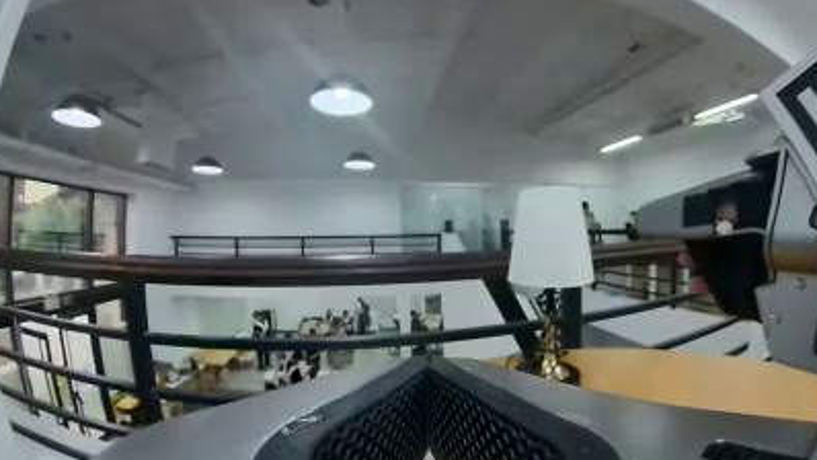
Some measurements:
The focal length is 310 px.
Q: i wonder if the white shade at pixel <551, 243> is wider than 0.2 ft
a. Yes b. No
A: a
Q: Which one is more distant from the lens: the white shade at pixel <551, 243> or the railing at pixel <415, 241>?
a. the railing b. the white shade
A: a
Q: Tell me the distance between the white shade at pixel <551, 243> and the railing at pixel <415, 241>.
a. 17 ft b. 11 ft c. 7 ft
A: a
